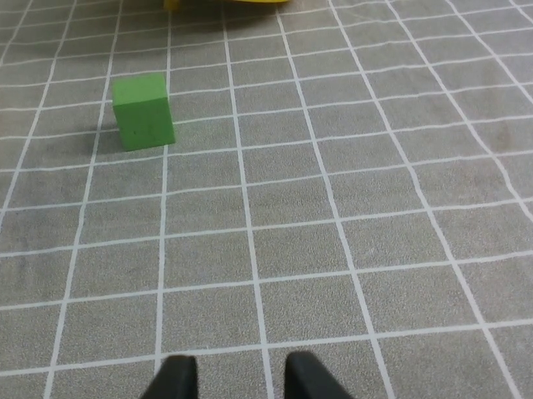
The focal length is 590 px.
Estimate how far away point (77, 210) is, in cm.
35.9
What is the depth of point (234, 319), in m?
0.282
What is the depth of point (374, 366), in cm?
25.6
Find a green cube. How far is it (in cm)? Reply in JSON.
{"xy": [139, 92], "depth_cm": 38.9}
